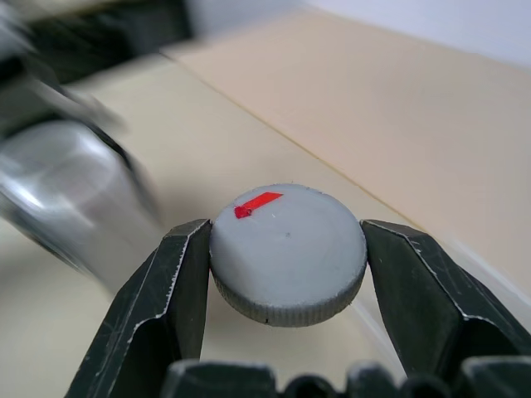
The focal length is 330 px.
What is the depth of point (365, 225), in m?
0.101
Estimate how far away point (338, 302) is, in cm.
8.3
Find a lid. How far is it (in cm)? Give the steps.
Pixel: (287, 251)
Opposite edges: (210, 255), (366, 255)
Size in pixels = 366 - 210 = 156 px
True size: about 4.4 cm
Depth = focal length * true size / size in pixels = 330 * 4.4 / 156 = 9.3 cm
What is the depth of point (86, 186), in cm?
14.6
